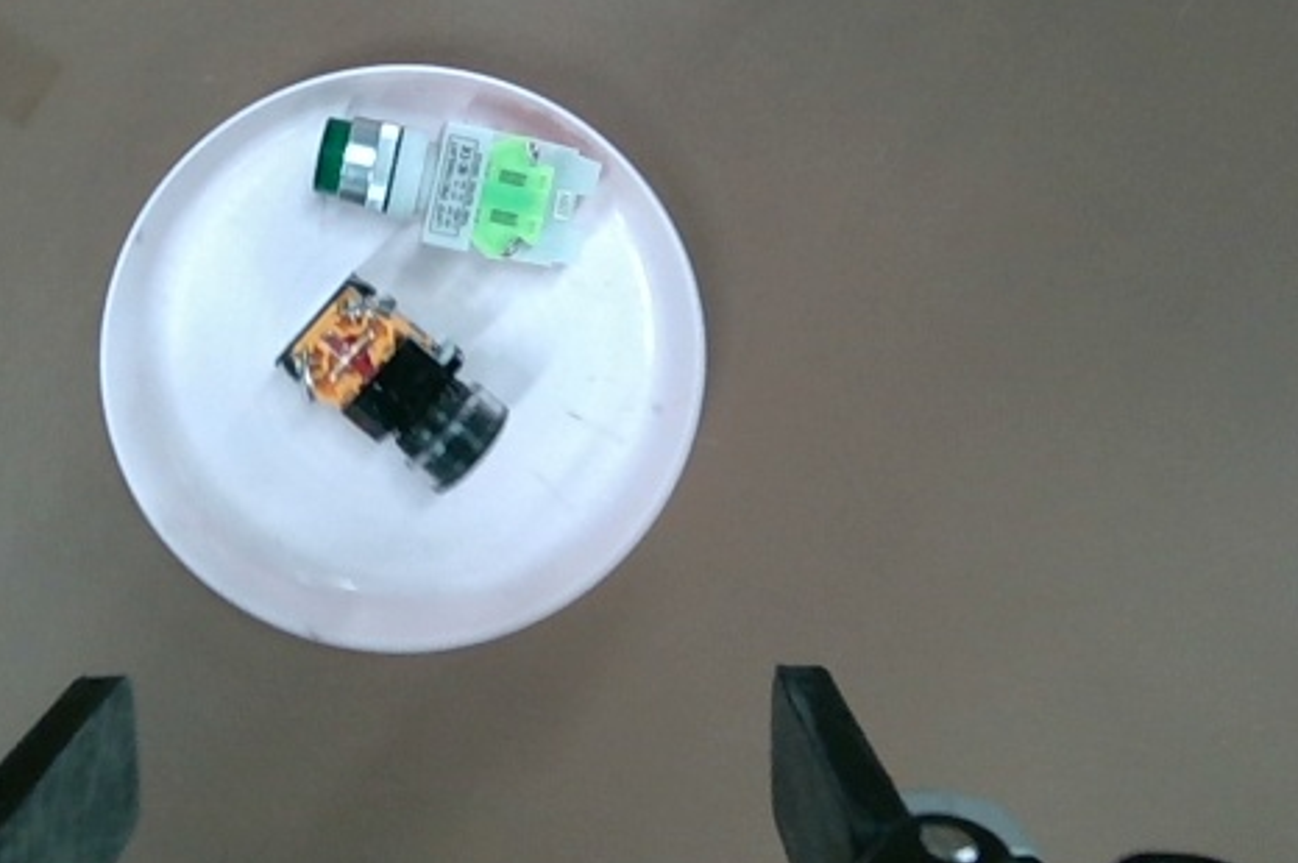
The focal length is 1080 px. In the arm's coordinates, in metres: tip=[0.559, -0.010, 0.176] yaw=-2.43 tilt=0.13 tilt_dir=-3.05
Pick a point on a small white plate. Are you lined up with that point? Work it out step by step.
Small white plate: at (305, 519)
Spot straight below the gripper: (435, 407)
Gap right in the picture ~ -0.044 m
Gap up in the picture ~ -0.042 m
Picture right, in the arm's axes = (cos(yaw), sin(yaw)) = (cos(-2.43), sin(-2.43)) = (-0.757, -0.653)
Picture up, in the arm's axes = (-sin(yaw), cos(yaw)) = (0.653, -0.757)
Move = gap right * picture right + gap up * picture up = -0.044 * (-0.757, -0.653) + (-0.042) * (0.653, -0.757) = (0.006, 0.061) m
Goal = tip + move = (0.559, -0.010) + (0.006, 0.061) = (0.565, 0.051) m
Distance to move = sqrt(0.006**2 + 0.061**2) = 0.061 m
Lined up (within 0.02 m)? 0.061 >= 0.02, so no
